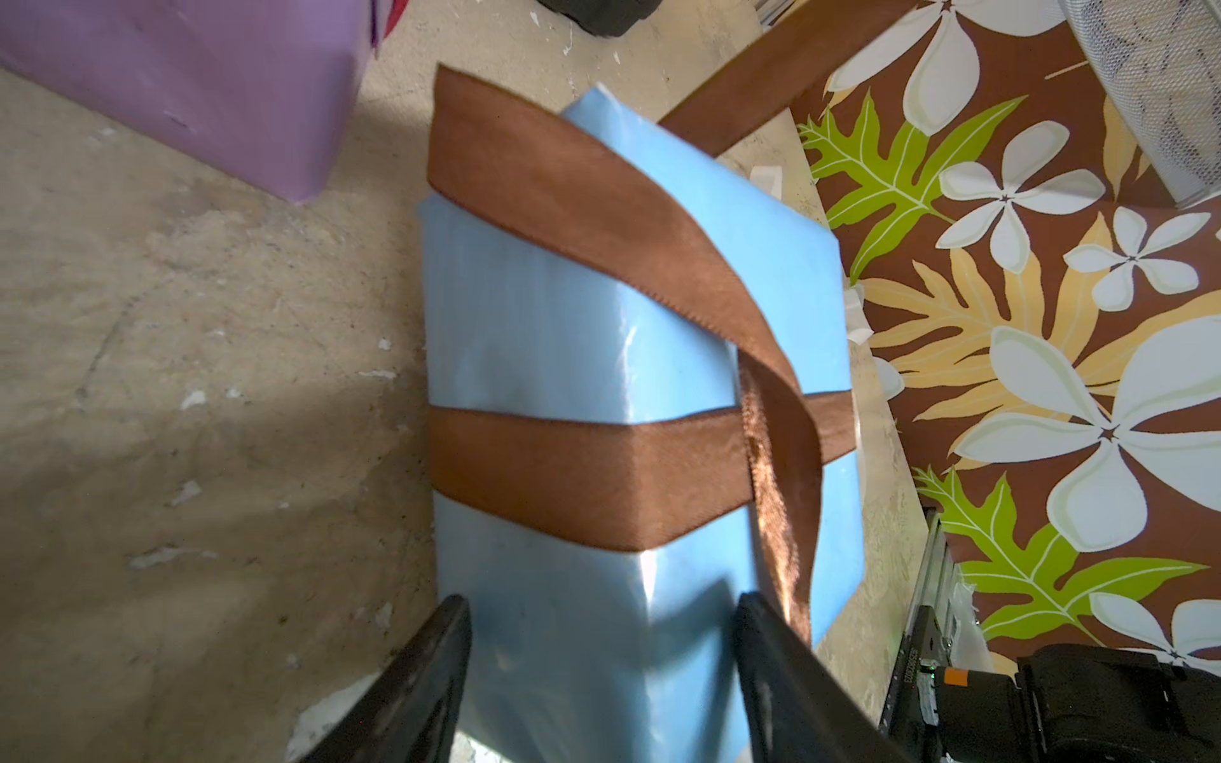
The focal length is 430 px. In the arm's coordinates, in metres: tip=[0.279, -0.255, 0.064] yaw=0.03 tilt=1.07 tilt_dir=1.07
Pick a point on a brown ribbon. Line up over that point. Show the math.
Brown ribbon: at (604, 486)
Spot straight below the gripper: (608, 619)
Error right in the picture ~ -0.020 m
Error up in the picture ~ 0.023 m
Picture right, in the arm's axes = (cos(yaw), sin(yaw)) = (cos(0.03), sin(0.03)) = (1.000, 0.030)
Picture up, in the arm's axes = (-sin(yaw), cos(yaw)) = (-0.030, 1.000)
Move = error right * picture right + error up * picture up = -0.020 * (1.000, 0.030) + 0.023 * (-0.030, 1.000) = (-0.021, 0.022) m
Target = tip + move = (0.279, -0.255) + (-0.021, 0.022) = (0.258, -0.233) m
Length of the move = sqrt((-0.021)**2 + 0.022**2) = 0.030 m
Already lined up (within 0.02 m)? 0.030 >= 0.02, so no
